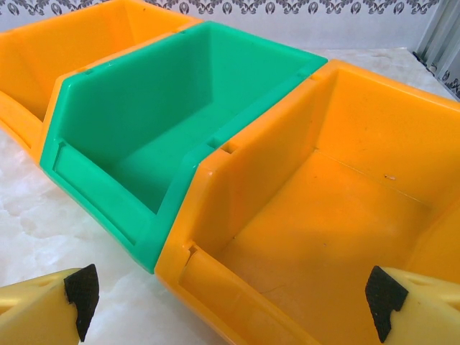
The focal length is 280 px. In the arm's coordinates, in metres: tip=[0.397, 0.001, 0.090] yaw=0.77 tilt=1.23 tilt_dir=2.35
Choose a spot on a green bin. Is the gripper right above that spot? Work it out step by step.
Green bin: pixel (144, 129)
Where the gripper would land: (233, 320)
Offset right in the image ≈ -0.075 m
Offset up in the image ≈ 0.159 m
Image right, in the arm's axes = (cos(yaw), sin(yaw)) = (cos(0.77), sin(0.77)) = (0.718, 0.696)
Image up, in the arm's axes = (-sin(yaw), cos(yaw)) = (-0.696, 0.718)
Move = offset right × image right + offset up × image up = -0.075 × (0.718, 0.696) + 0.159 × (-0.696, 0.718) = (-0.165, 0.062) m
New position = tip + move = (0.397, 0.001) + (-0.165, 0.062) = (0.232, 0.063) m
Length of the move = √((-0.165)² + 0.062²) = 0.176 m
Lined up (within 0.02 m)? 0.176 ≥ 0.02, so no
